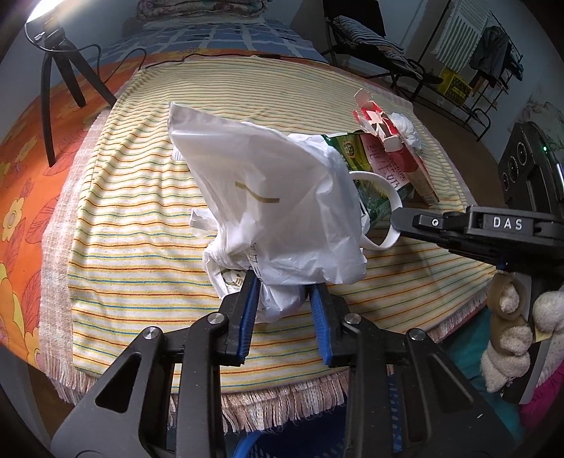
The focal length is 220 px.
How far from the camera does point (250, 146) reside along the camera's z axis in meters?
0.060

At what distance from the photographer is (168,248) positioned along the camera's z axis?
0.466 feet

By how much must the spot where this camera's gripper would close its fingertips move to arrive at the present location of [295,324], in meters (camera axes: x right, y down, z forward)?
(0.010, 0.036, 0.008)

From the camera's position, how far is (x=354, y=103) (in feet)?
1.080

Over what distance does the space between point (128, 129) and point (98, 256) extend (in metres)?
0.155

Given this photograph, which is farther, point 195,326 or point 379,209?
point 379,209

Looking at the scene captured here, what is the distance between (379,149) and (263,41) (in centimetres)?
71.3

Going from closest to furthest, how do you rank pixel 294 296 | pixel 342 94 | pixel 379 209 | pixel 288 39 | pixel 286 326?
pixel 294 296
pixel 286 326
pixel 379 209
pixel 342 94
pixel 288 39

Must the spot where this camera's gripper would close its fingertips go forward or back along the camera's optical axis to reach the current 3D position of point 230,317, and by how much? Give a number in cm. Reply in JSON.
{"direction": "back", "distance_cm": 5.4}

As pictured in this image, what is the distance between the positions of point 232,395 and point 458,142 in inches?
88.57

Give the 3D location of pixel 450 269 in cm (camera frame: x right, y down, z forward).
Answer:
(20.4, 5.7, 20.0)

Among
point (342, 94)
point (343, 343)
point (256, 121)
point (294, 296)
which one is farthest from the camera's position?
point (342, 94)

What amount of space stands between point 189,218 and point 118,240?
0.062 metres

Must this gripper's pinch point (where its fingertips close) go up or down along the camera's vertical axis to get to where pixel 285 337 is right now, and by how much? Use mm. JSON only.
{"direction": "down", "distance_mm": 43}

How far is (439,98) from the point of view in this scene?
5.619ft

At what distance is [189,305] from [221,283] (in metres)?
0.030

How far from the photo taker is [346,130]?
26.9cm

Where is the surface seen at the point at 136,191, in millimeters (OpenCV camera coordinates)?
(-124, -26, 155)

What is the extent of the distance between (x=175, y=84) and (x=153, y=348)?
1.110 feet

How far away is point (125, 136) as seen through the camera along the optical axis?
181mm

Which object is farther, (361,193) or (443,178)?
(443,178)

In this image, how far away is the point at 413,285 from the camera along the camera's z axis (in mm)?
175

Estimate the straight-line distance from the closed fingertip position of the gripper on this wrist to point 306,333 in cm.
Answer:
4.6

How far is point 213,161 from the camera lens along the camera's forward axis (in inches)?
2.61

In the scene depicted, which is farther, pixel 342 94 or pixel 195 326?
pixel 342 94

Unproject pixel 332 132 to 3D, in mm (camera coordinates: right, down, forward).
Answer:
(64, -116, 257)

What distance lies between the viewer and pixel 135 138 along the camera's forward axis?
0.597 ft
